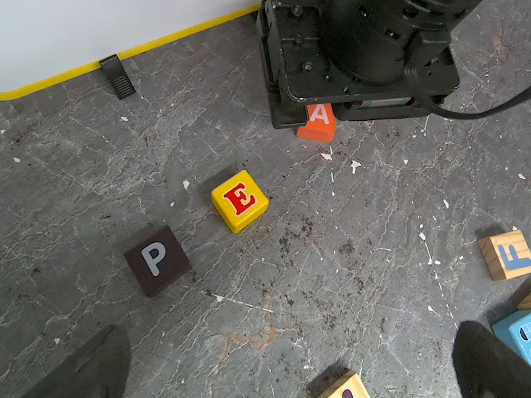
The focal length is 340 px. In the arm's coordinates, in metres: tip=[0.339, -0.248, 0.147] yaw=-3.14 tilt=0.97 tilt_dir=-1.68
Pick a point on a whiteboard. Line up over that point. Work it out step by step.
Whiteboard: pixel (46, 0)
Where the gripper would land: (258, 348)
Gap right in the image ≈ -0.149 m
Gap up in the image ≈ 0.182 m
Image right, in the arm's axes = (cos(yaw), sin(yaw)) = (cos(-3.14), sin(-3.14)) = (-1.000, -0.002)
Image up, in the arm's axes = (-sin(yaw), cos(yaw)) = (0.002, -1.000)
Move = gap right × image right + gap up × image up = -0.149 × (-1.000, -0.002) + 0.182 × (0.002, -1.000) = (0.149, -0.182) m
New position = tip + move = (0.339, -0.248) + (0.149, -0.182) = (0.488, -0.430) m
Length of the move = √(0.149² + (-0.182)²) = 0.235 m
Lined up before moving (within 0.02 m)? 0.235 ≥ 0.02, so no
